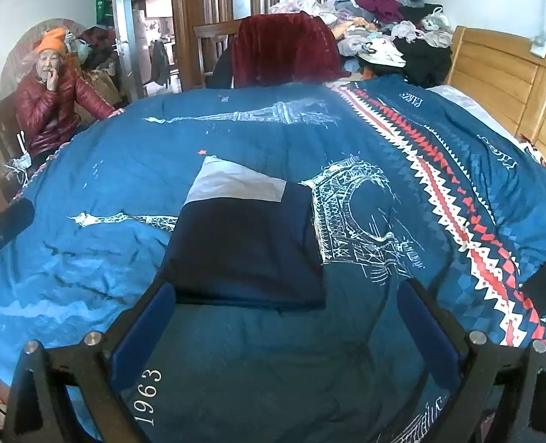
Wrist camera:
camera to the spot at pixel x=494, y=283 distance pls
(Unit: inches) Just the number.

12.1

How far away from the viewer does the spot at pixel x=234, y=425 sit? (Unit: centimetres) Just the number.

23.7

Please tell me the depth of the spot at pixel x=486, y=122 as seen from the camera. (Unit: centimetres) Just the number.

72.6

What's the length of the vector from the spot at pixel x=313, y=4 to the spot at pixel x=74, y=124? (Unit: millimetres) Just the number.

1774

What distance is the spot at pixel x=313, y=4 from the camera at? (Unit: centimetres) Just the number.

134.8

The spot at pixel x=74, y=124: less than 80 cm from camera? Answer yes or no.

no

